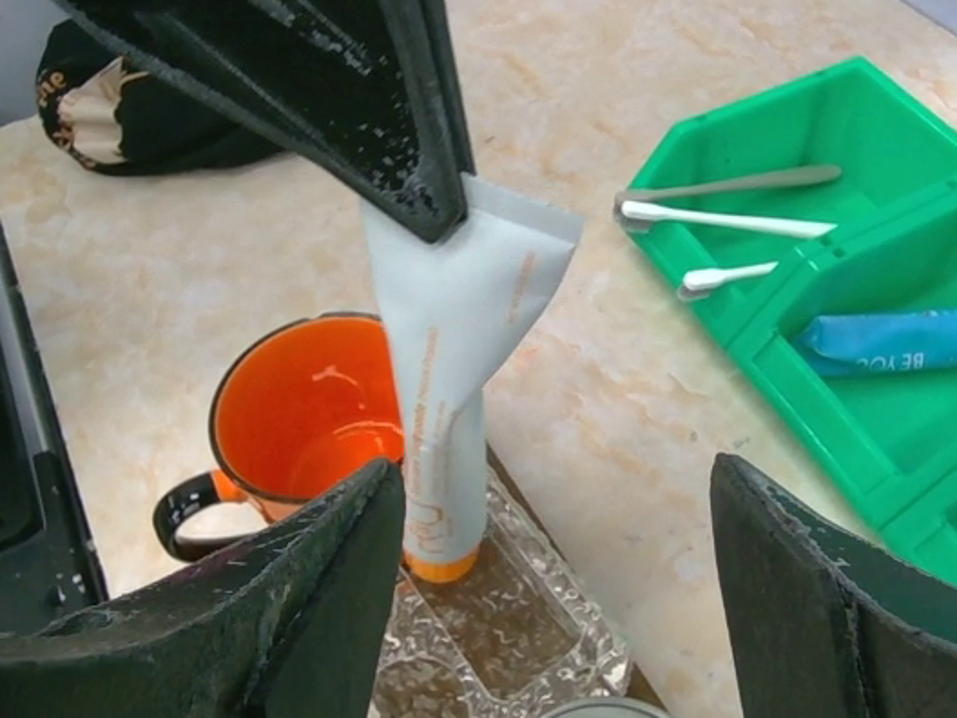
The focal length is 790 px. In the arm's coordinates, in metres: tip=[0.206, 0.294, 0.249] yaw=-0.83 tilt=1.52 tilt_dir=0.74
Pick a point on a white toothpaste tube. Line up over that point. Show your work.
White toothpaste tube: at (446, 397)
Going straight down, the gripper lands at: (558, 676)
Error right in the image ≈ -0.028 m
Error up in the image ≈ 0.035 m
Image right, in the arm's axes = (cos(yaw), sin(yaw)) = (cos(-0.83), sin(-0.83)) = (0.675, -0.738)
Image up, in the arm's axes = (-sin(yaw), cos(yaw)) = (0.738, 0.675)
Move = error right · image right + error up · image up = -0.028 · (0.675, -0.738) + 0.035 · (0.738, 0.675) = (0.007, 0.044) m
Goal = tip + move = (0.206, 0.294) + (0.007, 0.044) = (0.213, 0.338) m
Distance to move = √(0.007² + 0.044²) = 0.045 m
Already lined up (within 0.02 m)? 0.045 ≥ 0.02, so no
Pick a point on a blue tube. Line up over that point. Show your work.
Blue tube: at (918, 339)
Going straight down, the gripper lands at: (558, 676)
Error right in the image ≈ 0.193 m
Error up in the image ≈ 0.195 m
Image right, in the arm's axes = (cos(yaw), sin(yaw)) = (cos(-0.83), sin(-0.83)) = (0.675, -0.738)
Image up, in the arm's axes = (-sin(yaw), cos(yaw)) = (0.738, 0.675)
Move = error right · image right + error up · image up = 0.193 · (0.675, -0.738) + 0.195 · (0.738, 0.675) = (0.274, -0.011) m
Goal = tip + move = (0.206, 0.294) + (0.274, -0.011) = (0.480, 0.283) m
Distance to move = √(0.274² + (-0.011)²) = 0.274 m
Already lined up (within 0.02 m)? 0.274 ≥ 0.02, so no
